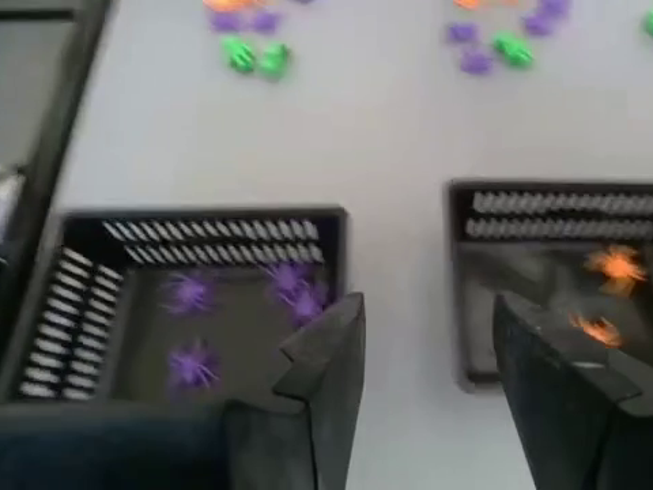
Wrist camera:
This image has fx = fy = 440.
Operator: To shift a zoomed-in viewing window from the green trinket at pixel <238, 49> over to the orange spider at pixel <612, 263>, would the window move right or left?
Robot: right
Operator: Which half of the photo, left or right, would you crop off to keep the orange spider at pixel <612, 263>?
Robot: left
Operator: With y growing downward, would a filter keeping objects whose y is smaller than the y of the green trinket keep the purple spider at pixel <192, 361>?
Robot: no
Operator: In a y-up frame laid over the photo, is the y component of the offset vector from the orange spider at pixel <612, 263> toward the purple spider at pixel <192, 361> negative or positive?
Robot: negative
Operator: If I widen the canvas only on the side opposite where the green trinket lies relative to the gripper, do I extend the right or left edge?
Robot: right
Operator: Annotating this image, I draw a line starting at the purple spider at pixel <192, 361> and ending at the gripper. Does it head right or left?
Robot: right
